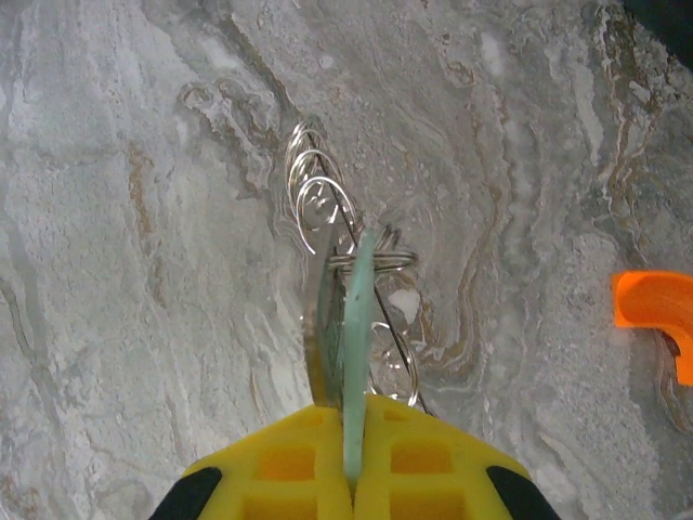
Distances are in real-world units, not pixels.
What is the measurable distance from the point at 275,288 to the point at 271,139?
0.105m

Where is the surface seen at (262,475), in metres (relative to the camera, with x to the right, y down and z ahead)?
(-0.014, 0.034, 0.067)

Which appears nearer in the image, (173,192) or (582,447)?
(582,447)

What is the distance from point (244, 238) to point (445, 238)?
0.134m

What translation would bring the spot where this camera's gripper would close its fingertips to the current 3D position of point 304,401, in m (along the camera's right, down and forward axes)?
(-0.028, 0.053, 0.172)

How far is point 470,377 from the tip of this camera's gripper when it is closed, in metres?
0.182

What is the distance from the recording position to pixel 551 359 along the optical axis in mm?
252

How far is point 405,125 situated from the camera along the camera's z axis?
28.6 cm

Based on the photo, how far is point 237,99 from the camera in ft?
0.997

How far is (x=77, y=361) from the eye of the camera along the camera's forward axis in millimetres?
288

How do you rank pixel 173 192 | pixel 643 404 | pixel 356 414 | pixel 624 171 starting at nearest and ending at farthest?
pixel 356 414, pixel 643 404, pixel 624 171, pixel 173 192

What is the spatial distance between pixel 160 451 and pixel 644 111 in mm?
381

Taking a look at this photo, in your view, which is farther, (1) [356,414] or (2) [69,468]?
(2) [69,468]

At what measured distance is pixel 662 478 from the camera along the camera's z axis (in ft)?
0.772

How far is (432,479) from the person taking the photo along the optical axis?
2.38 inches

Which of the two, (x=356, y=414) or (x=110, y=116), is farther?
(x=110, y=116)

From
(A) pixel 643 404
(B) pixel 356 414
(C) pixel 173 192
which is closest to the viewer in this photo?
(B) pixel 356 414

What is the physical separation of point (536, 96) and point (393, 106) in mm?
94

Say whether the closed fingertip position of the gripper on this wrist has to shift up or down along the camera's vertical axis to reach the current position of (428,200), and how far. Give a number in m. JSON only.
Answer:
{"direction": "up", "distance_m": 0.074}

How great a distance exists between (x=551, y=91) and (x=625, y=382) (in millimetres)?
188

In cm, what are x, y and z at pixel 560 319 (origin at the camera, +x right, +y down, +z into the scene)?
(12.9, 3.5, 25.5)

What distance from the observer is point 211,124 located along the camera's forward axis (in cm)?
30.3

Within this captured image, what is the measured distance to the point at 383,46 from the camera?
11.68 inches

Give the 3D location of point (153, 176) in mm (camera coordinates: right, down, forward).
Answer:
(-140, -61, 303)

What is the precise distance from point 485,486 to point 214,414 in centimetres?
24.7

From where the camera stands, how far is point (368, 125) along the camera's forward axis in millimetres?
289

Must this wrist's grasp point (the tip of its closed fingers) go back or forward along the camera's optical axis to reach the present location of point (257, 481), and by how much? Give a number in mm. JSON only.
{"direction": "back", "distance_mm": 32}
